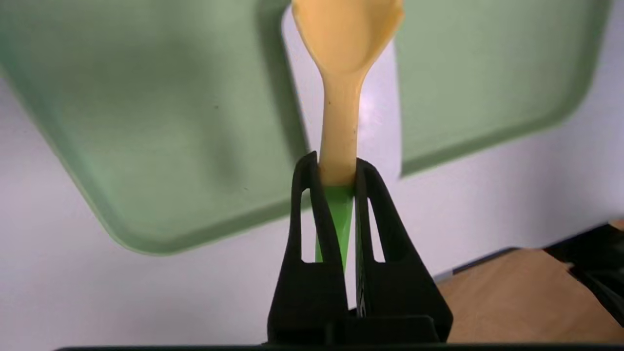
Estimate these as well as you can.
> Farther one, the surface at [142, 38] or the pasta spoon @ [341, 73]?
The surface at [142, 38] is the farther one.
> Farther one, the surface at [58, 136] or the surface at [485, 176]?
The surface at [485, 176] is the farther one.
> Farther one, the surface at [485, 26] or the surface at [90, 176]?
The surface at [485, 26] is the farther one.
